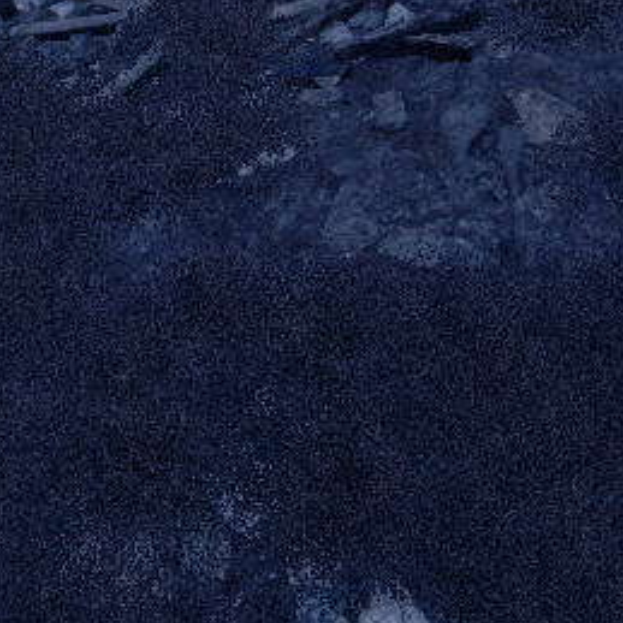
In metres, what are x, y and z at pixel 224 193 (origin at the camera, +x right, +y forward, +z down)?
(-0.61, 5.26, -0.83)

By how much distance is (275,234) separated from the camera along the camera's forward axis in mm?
5116

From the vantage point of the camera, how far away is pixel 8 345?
4619 mm

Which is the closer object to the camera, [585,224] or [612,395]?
[612,395]

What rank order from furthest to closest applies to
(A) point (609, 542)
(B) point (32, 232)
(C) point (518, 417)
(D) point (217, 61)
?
(D) point (217, 61) > (B) point (32, 232) > (C) point (518, 417) > (A) point (609, 542)

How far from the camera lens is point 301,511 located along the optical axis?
3857 millimetres

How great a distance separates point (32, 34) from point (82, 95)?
4.82 feet

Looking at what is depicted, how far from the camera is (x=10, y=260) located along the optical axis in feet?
15.9

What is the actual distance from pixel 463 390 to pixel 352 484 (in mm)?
693

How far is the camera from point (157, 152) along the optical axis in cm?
541

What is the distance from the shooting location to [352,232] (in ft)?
16.3

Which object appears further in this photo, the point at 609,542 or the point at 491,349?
the point at 491,349

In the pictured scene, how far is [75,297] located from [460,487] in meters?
2.58

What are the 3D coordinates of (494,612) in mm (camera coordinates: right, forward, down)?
(651, 3426, 1108)

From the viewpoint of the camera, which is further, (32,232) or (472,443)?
(32,232)

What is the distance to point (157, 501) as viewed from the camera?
4.08 metres

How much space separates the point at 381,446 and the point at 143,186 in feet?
7.79

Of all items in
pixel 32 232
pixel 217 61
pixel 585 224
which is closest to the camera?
pixel 585 224

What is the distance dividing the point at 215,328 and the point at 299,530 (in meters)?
1.19

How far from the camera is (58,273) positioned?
489 centimetres

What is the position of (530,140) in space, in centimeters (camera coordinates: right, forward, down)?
(135, 512, -112)

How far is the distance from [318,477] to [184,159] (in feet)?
8.12

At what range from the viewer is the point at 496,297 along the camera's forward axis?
424cm
